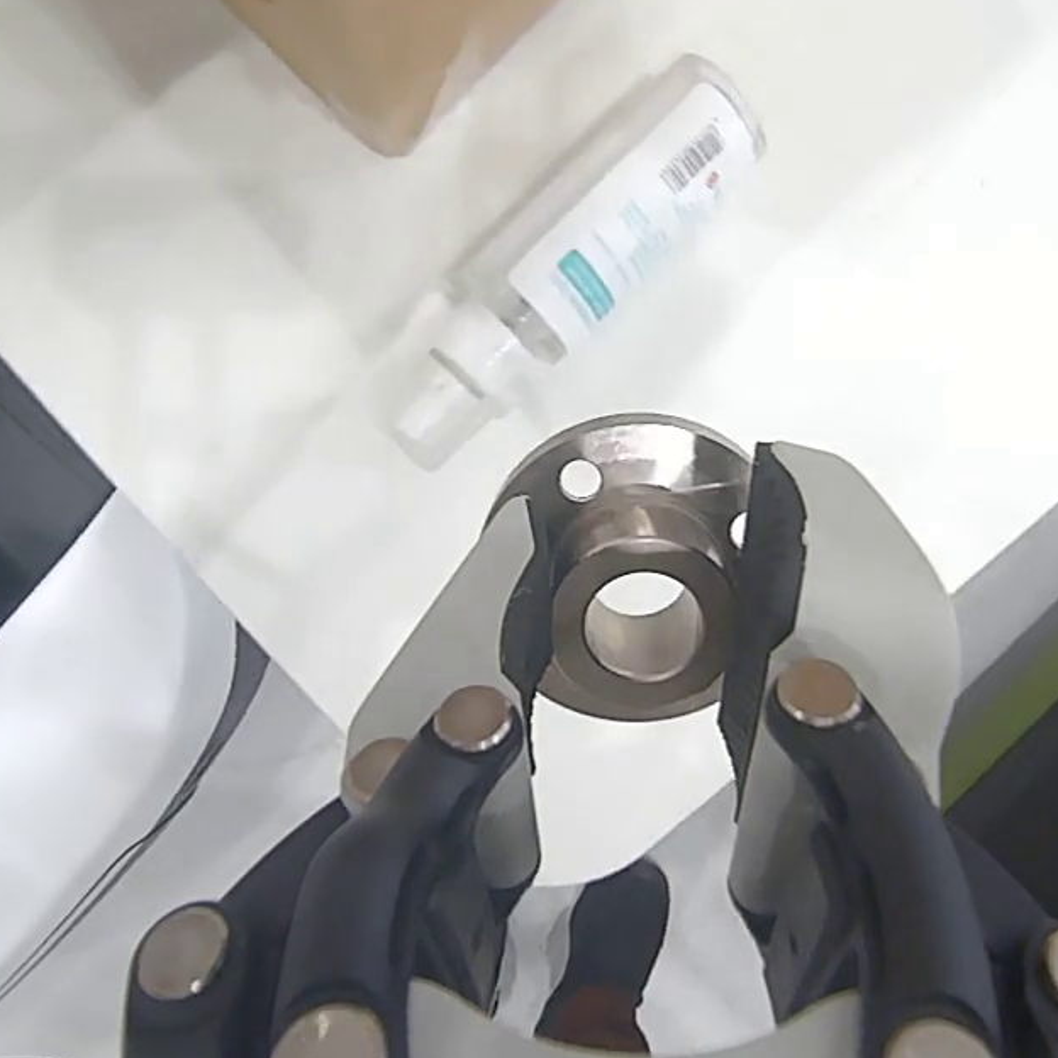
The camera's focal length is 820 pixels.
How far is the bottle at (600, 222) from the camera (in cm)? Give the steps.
Actual span ≈ 14.3 cm
Edges: (392, 421), (737, 94)
Span in pixels = √((737 - 392)² + (421 - 94)²) = 475 px
Depth = focal length × actual span / span in pixels = 820 × 14.3 / 475 = 24.7 cm
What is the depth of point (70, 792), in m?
0.545
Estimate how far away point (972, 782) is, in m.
0.855
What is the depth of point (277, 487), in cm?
26.8
